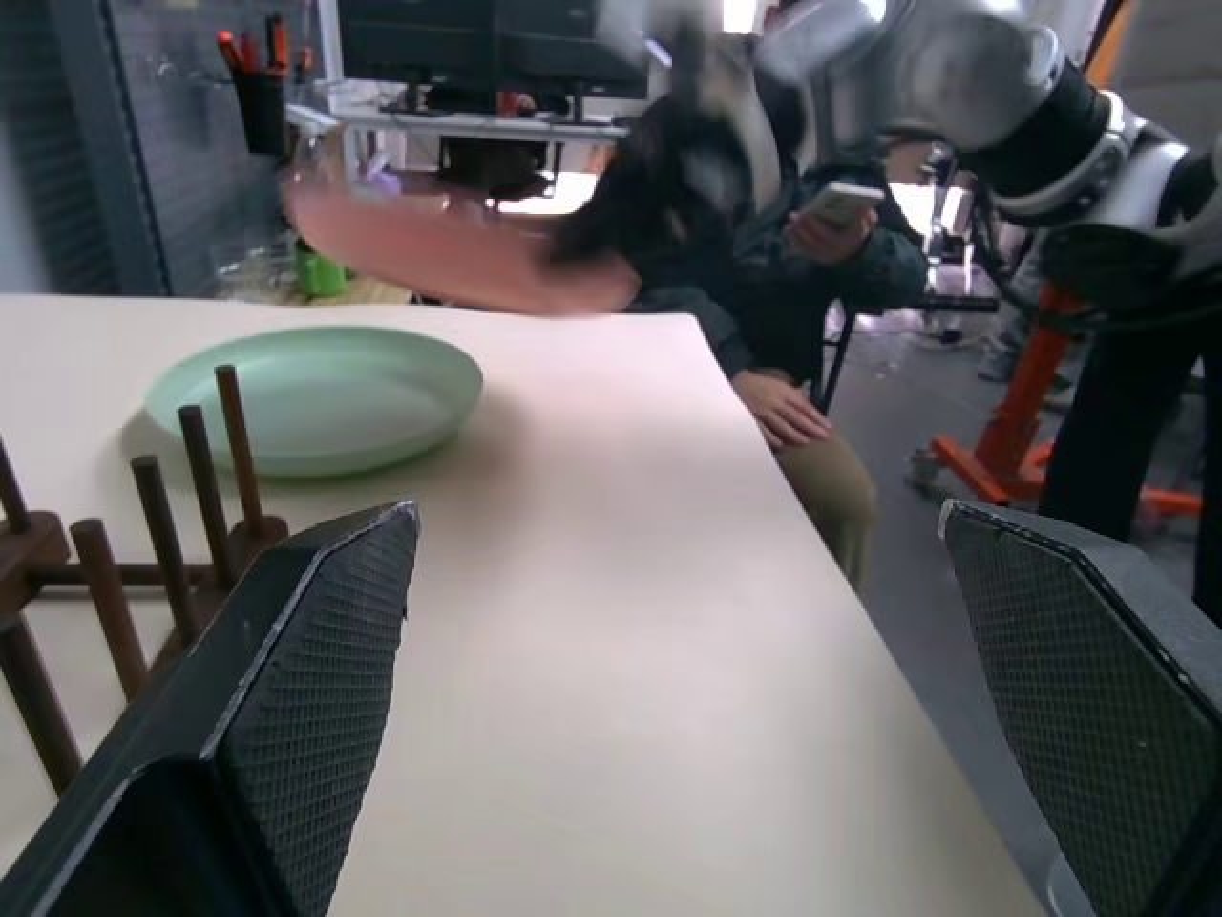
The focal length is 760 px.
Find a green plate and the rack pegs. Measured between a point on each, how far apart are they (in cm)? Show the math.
Green plate: pixel (316, 396), depth ≈ 50.7 cm
Rack pegs: pixel (168, 539), depth ≈ 26.2 cm
Offset across the image ≈ 8.4 cm
Depth offset = 50.7 - 26.2 = 24.5 cm
Straight-line distance = sqrt(offset across the image^2 + depth offset^2) = sqrt(8.4^2 + 24.5^2) = 25.9 cm
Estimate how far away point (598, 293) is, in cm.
37.9
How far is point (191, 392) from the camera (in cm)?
48.7
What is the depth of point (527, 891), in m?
0.222
